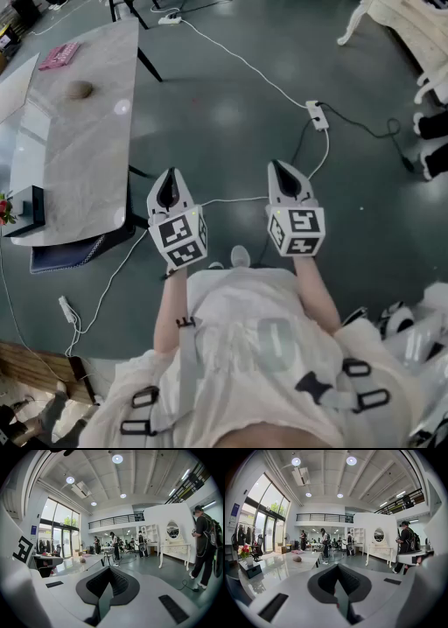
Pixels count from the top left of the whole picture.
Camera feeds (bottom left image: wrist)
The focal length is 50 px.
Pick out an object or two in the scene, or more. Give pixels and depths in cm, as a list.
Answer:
- case (82, 560): 75.1 cm

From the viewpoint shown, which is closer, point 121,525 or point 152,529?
point 152,529

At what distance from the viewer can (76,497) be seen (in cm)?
355.8

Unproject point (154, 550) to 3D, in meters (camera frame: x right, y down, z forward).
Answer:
(3.240, 0.747, 3.146)

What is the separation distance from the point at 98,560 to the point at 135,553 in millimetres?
3520

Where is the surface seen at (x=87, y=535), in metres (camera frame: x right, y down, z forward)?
(-2.533, -0.538, 5.552)

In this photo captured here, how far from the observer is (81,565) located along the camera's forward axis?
25.71 inches

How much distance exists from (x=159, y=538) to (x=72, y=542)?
637.5 cm

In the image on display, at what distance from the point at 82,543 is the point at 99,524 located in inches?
106.02

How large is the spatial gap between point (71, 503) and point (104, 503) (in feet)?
11.378

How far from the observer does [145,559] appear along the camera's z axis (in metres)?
2.179

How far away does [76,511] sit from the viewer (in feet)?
14.239

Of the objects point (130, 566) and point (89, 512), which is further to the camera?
point (89, 512)

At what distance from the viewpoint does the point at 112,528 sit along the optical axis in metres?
4.961

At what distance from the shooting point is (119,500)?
4.869 metres

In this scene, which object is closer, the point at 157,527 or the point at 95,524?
the point at 157,527

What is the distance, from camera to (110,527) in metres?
4.983

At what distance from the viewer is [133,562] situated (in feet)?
7.146
